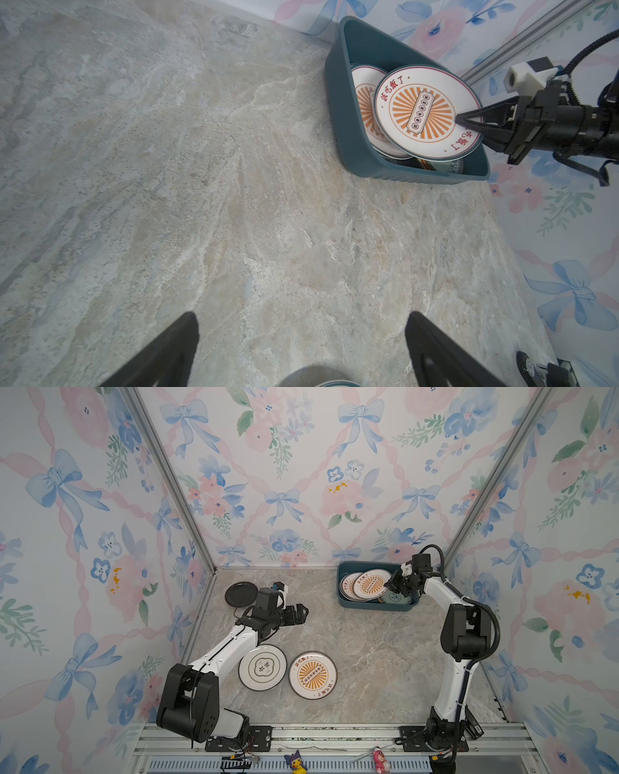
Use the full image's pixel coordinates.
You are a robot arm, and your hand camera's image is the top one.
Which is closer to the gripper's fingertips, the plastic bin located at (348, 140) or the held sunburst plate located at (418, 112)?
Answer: plastic bin
